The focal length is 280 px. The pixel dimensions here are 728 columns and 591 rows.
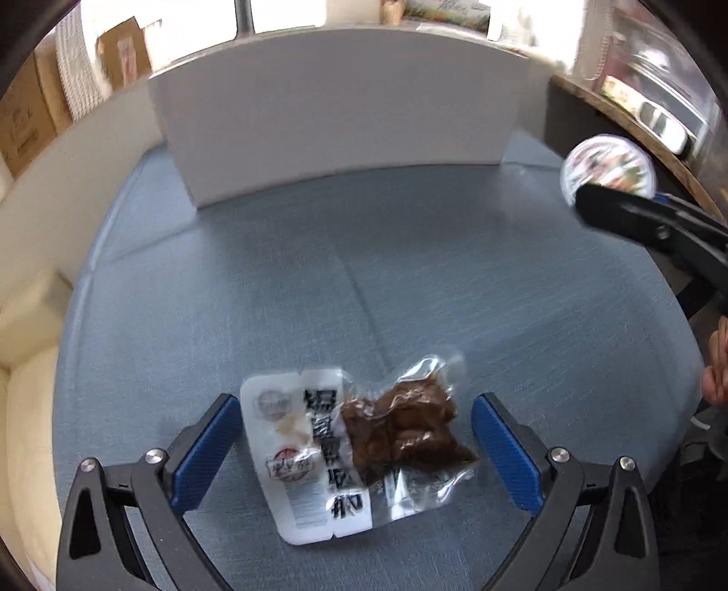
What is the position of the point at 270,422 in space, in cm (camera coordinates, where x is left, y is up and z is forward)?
(3.4, -4.1, 9.7)

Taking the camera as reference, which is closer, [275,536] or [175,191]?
[275,536]

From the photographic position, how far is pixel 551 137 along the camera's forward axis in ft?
1.63

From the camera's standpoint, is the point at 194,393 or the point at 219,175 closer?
the point at 194,393

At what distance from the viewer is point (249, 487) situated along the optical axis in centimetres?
9.5

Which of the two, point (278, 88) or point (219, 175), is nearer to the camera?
point (278, 88)

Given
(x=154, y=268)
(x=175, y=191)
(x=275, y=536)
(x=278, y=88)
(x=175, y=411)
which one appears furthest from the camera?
(x=175, y=191)

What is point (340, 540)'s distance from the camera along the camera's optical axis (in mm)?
84

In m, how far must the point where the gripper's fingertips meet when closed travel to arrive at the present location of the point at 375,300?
0.04

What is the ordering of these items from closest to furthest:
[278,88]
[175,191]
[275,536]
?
[275,536] < [278,88] < [175,191]

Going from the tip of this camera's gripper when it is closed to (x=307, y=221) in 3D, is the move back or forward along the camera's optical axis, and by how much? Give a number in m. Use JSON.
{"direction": "forward", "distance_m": 0.041}

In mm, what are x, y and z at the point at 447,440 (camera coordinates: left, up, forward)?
(-32, -46, 91)

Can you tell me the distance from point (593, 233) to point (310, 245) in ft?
0.80

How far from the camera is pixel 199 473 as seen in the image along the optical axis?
6.6cm

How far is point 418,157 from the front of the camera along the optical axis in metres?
0.20

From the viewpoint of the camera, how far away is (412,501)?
3.63 inches

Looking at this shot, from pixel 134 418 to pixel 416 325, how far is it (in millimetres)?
157

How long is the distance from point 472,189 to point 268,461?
8.87 inches

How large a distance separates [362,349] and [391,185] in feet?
0.43

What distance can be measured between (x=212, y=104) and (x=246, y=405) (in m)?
0.18

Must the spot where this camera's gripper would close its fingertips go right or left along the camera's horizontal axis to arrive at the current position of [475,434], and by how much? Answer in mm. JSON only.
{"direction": "right", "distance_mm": 51}

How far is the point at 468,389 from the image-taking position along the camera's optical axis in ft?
0.38

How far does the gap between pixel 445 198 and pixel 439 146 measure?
59 mm

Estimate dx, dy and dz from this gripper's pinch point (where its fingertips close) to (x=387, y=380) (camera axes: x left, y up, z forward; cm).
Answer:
(-1.3, 0.6, -1.0)

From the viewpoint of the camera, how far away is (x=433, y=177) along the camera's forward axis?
0.20 meters

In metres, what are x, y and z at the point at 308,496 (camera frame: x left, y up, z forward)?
(0.019, -0.069, 0.089)

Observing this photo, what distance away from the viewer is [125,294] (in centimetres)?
14.5
